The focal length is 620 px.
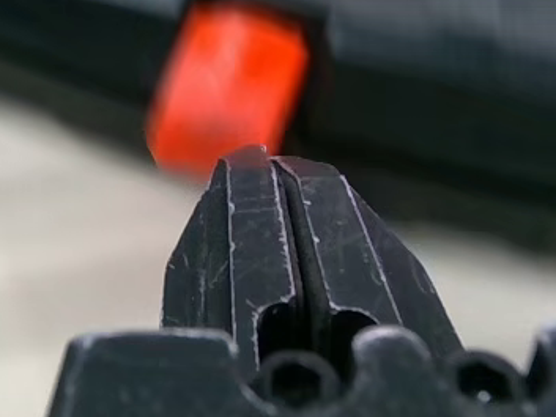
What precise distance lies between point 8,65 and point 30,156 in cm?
3.0

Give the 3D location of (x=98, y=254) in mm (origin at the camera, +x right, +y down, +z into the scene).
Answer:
(-46, 12, 157)

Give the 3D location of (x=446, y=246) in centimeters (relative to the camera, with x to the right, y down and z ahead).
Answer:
(4.6, 1.0, 17.6)

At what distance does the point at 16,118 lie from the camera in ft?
0.61

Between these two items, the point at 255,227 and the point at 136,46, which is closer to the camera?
the point at 255,227

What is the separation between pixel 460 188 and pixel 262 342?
11.9 cm

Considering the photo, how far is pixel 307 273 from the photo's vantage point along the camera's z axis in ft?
0.22

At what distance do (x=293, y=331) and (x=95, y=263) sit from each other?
10.3cm

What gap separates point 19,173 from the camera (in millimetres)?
171

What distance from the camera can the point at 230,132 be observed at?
146 millimetres

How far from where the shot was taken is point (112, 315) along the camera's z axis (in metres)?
0.15

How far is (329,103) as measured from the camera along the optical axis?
0.515 ft

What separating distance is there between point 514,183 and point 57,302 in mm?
118

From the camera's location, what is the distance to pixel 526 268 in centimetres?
17.6

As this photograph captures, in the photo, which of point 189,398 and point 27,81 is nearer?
point 189,398

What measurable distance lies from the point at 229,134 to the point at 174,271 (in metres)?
0.08

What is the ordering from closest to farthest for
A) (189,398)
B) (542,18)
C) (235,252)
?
(189,398) → (235,252) → (542,18)

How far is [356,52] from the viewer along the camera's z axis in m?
0.15

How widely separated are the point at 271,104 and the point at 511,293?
0.264 feet

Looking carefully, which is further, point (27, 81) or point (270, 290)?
point (27, 81)

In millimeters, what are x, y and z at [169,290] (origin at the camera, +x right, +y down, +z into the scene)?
(-12, 9, 69)

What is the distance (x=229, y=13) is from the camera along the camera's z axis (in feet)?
0.49

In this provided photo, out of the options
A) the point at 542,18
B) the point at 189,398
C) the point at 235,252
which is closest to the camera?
the point at 189,398
